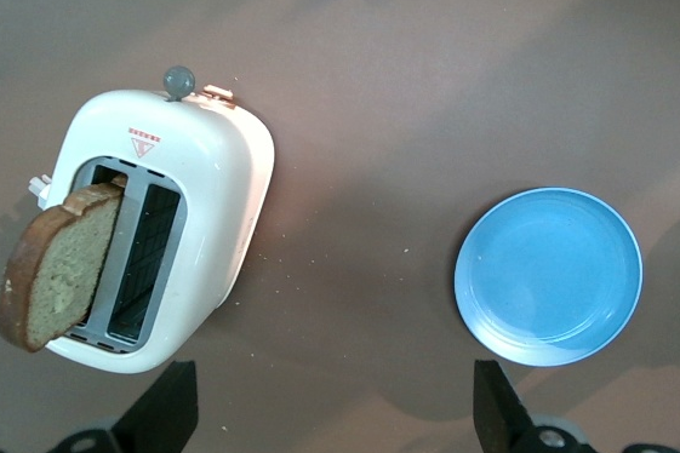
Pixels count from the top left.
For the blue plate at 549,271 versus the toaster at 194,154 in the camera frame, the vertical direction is down.
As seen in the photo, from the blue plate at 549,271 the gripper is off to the left.
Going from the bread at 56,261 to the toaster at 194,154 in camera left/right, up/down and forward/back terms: 75 mm right, 72 mm up and 42 mm forward.
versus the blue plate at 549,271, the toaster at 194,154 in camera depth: closer
